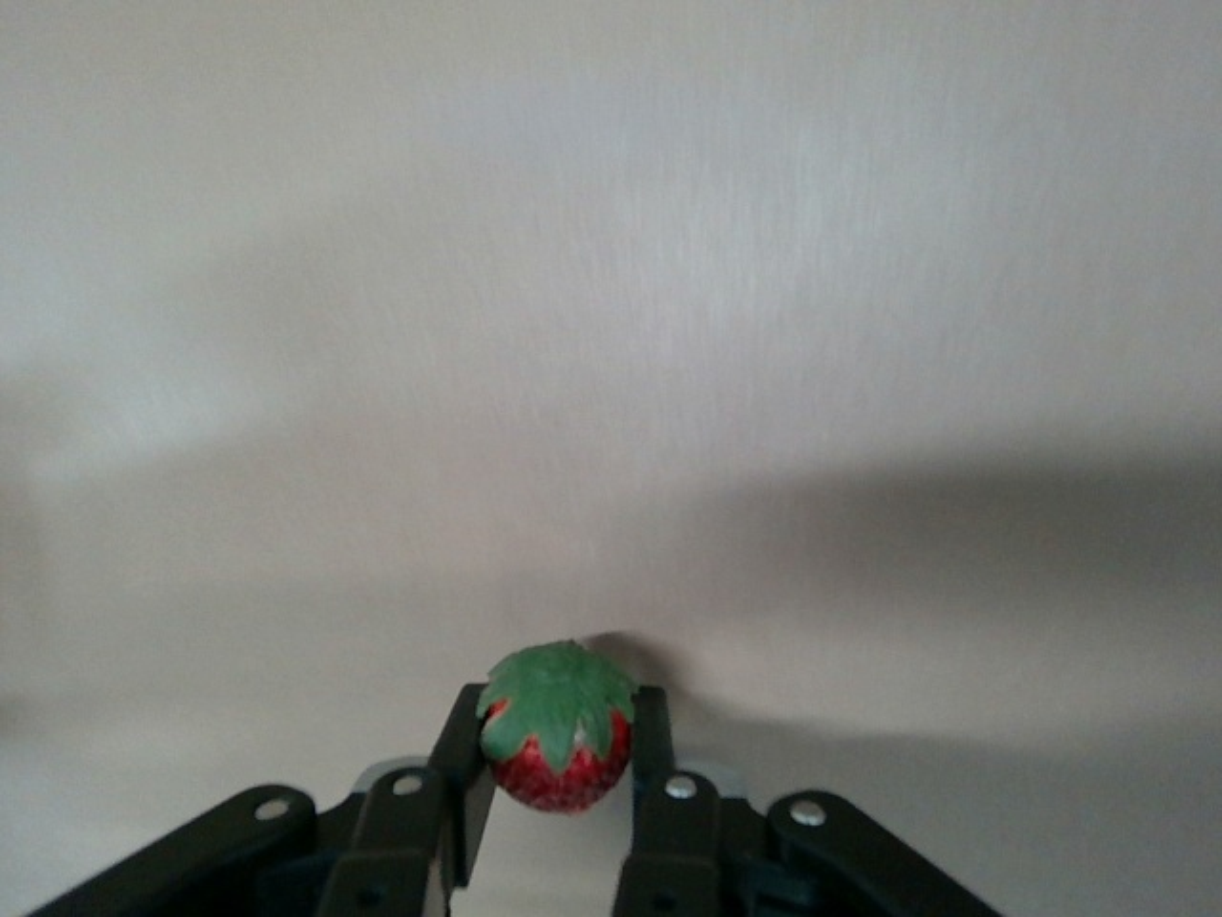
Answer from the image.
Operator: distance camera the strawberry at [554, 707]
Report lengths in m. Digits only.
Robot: 0.135
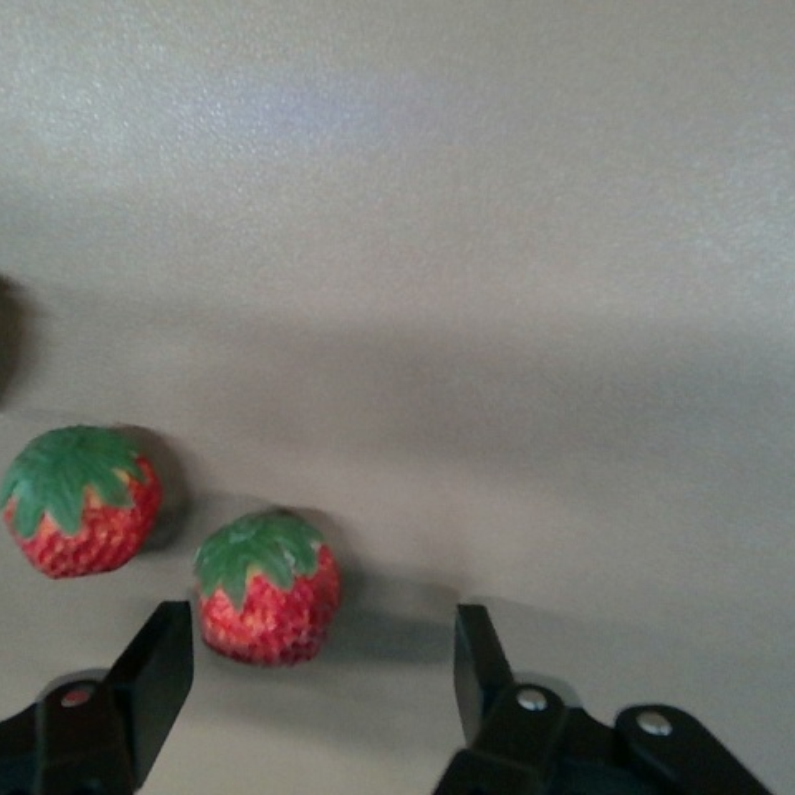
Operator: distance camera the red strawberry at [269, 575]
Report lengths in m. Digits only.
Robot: 0.131
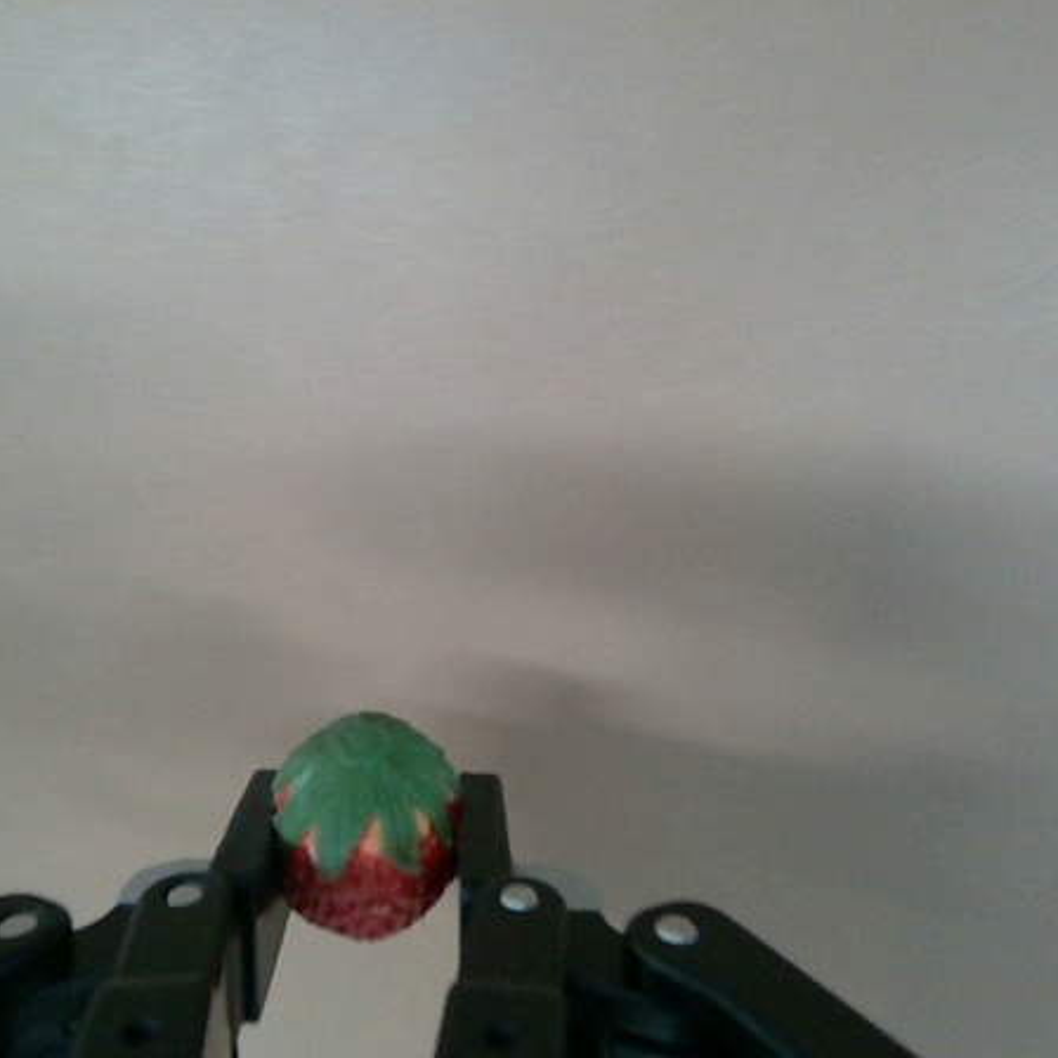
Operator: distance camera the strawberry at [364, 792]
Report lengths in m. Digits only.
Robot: 0.130
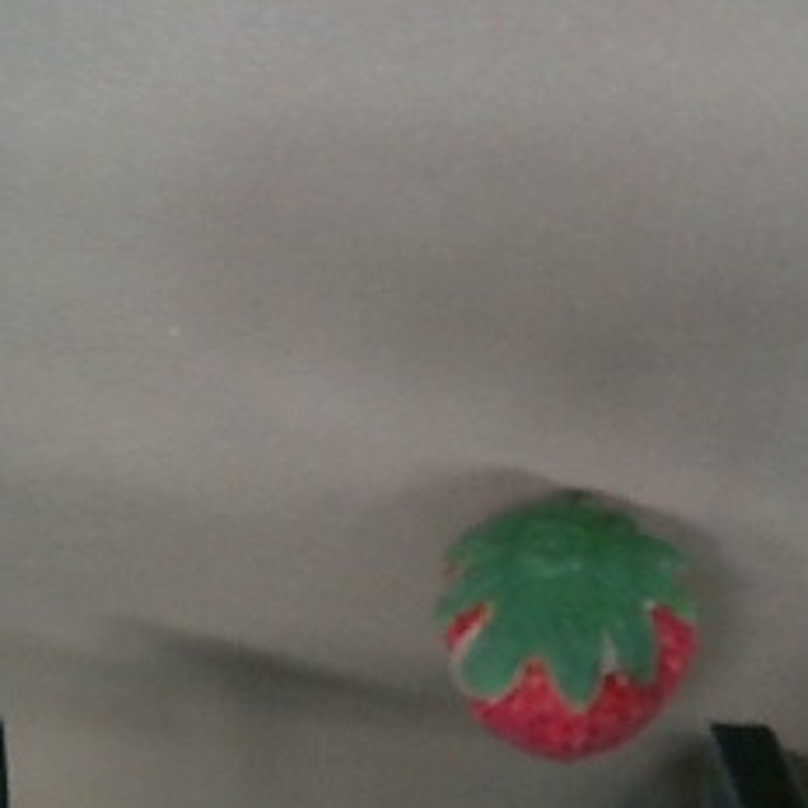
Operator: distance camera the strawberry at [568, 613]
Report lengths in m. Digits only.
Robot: 0.158
